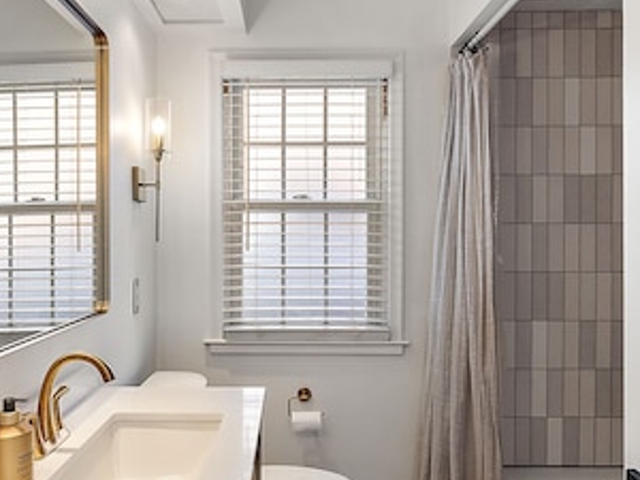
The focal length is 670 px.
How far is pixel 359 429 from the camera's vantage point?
290 centimetres

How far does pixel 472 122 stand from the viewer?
2.70 meters

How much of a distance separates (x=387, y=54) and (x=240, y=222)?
0.96 metres

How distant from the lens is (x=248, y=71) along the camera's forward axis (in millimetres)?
2882

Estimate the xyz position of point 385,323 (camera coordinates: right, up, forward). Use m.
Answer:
(0.28, -0.36, 2.90)

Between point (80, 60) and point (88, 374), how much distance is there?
897mm

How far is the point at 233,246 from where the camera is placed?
2910 mm

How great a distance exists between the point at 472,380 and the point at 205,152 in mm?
1455

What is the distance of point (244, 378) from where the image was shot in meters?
2.91

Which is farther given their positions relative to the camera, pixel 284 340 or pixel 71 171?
pixel 284 340

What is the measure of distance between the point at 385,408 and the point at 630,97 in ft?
6.66

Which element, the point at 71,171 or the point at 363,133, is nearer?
the point at 71,171

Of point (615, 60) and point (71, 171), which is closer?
point (71, 171)

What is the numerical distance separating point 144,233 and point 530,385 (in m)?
1.77

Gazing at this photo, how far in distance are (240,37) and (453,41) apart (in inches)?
35.6

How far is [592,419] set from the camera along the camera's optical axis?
297cm

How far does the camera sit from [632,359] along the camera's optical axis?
1091 millimetres

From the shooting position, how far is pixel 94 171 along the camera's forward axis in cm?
190

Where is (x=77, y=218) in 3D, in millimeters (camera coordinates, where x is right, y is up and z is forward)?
(-649, 57, 1762)

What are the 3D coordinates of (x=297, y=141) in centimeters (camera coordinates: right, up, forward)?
(-10, 42, 289)

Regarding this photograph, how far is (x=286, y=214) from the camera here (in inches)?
114
